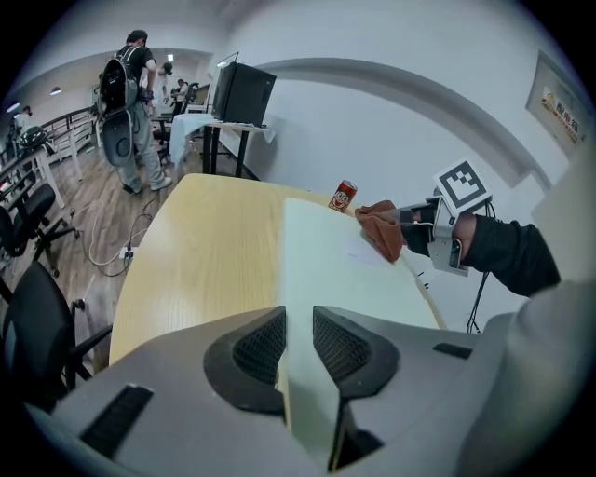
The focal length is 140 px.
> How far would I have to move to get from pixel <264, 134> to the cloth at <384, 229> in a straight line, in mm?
From pixel <264, 134> to the cloth at <384, 229> it is 1481 millimetres.
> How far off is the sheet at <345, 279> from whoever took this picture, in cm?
The z-distance from the camera to the sheet at <345, 279> is 15.3 centimetres.
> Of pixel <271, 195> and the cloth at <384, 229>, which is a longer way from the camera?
Comparing the cloth at <384, 229> and pixel <271, 195>, the more distant object is pixel <271, 195>.
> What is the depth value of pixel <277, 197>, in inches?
Pixel <277, 197> appears at a camera distance of 13.8 inches.
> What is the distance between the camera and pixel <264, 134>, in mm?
Pixel <264, 134> has a depth from the camera of 1188 millimetres.
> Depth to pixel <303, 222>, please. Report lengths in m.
Pixel <303, 222> lies at roughly 0.189 metres from the camera.
